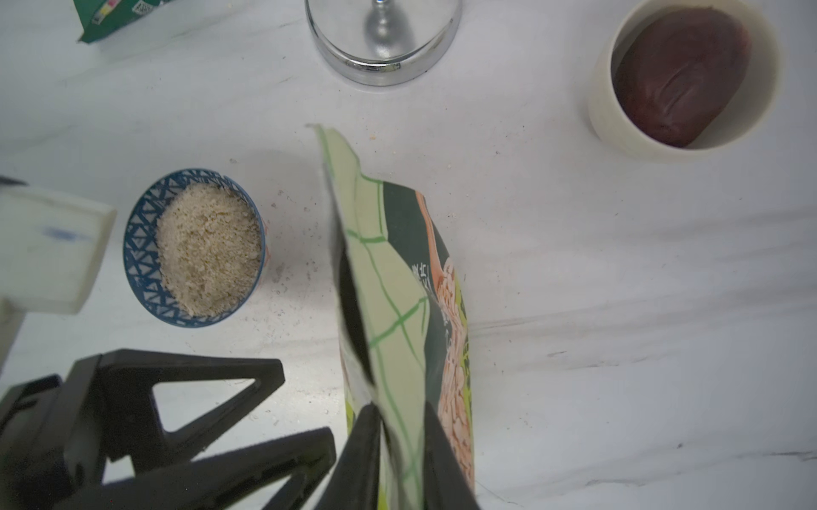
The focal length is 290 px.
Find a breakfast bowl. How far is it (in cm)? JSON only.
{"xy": [141, 247], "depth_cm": 23.1}
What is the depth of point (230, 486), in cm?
9.7
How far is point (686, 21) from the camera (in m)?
0.19
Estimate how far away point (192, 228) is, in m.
0.22
